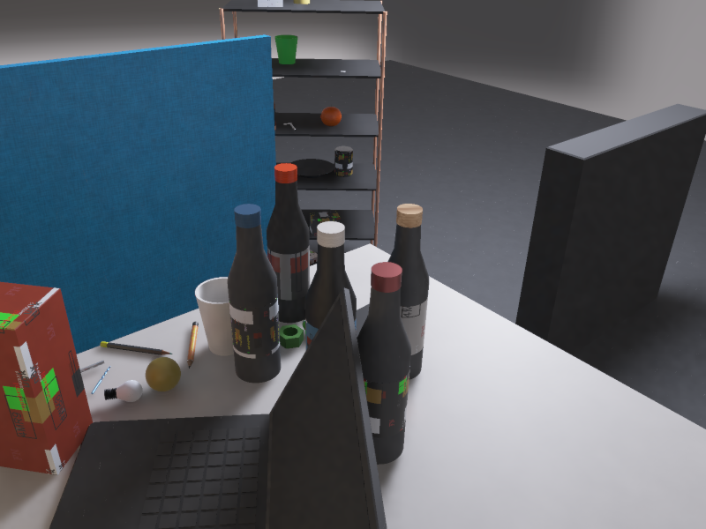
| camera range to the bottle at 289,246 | 87 centimetres |
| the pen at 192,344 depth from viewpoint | 87 centimetres |
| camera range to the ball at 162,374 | 78 centimetres |
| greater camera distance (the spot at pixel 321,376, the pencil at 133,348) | the pencil at 133,348 |
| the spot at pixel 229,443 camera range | 71 centimetres |
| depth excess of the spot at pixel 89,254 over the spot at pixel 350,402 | 62 centimetres |
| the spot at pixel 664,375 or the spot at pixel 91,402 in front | the spot at pixel 91,402 |
